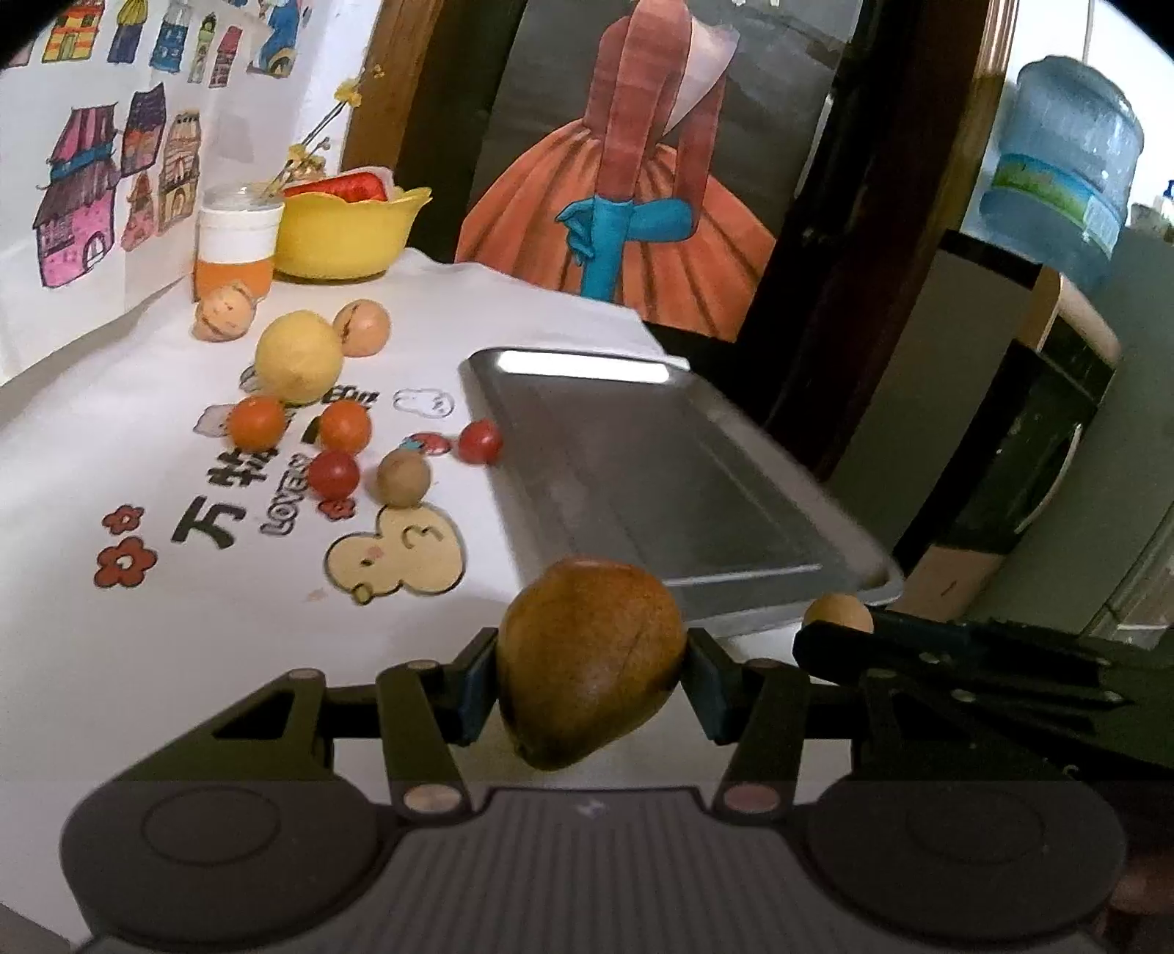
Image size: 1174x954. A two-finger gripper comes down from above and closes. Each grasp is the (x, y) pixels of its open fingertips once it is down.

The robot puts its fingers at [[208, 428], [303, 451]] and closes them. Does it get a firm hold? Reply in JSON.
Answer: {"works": true}

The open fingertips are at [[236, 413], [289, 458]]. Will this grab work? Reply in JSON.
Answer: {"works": true}

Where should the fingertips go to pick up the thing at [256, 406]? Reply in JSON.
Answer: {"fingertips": [[222, 427], [293, 445]]}

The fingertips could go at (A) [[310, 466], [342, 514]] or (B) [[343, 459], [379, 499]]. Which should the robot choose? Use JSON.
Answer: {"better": "A", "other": "slips"}

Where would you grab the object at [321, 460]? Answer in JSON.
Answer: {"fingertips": [[296, 459], [365, 522]]}

